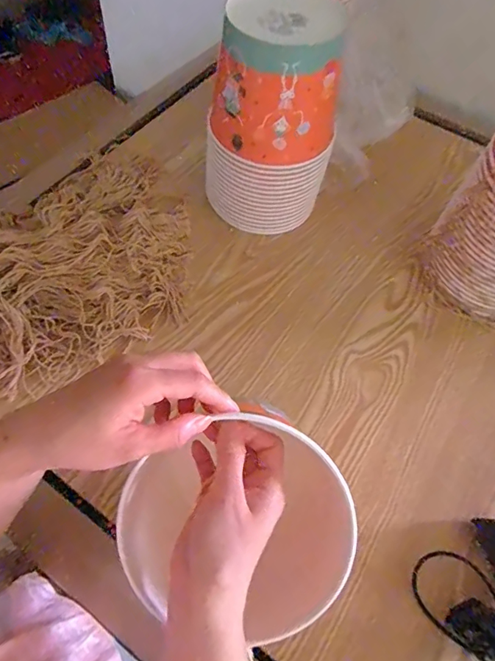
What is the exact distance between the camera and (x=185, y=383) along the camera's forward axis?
29.0 centimetres

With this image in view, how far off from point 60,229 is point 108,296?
0.340 ft

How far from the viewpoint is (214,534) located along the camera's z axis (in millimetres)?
285

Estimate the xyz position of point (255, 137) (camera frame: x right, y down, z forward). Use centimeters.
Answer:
(0.8, -21.9, 50.7)

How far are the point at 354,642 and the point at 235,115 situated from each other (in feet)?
1.76

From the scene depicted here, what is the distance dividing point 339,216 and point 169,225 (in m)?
0.25

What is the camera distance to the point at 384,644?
0.42m

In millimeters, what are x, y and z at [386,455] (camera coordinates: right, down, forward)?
(150, 135, 504)

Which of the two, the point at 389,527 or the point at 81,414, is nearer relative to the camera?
the point at 81,414

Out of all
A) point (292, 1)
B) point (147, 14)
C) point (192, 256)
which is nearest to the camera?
point (292, 1)

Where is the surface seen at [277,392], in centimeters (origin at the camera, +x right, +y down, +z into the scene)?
(3.4, 7.1, 52.3)

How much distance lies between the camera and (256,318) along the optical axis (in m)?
0.57

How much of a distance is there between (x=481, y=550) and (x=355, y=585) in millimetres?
128

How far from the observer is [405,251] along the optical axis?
645 millimetres

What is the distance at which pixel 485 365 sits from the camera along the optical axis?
569mm

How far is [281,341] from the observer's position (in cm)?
55.6

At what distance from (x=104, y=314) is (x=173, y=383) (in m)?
0.28

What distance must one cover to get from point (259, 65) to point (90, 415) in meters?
0.38

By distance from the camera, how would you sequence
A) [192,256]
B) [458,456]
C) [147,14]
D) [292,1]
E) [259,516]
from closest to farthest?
[259,516], [292,1], [458,456], [192,256], [147,14]

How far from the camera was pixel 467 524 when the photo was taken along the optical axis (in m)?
0.47

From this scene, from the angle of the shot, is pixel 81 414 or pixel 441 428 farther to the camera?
pixel 441 428

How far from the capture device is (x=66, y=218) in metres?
0.54

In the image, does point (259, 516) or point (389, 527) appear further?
point (389, 527)
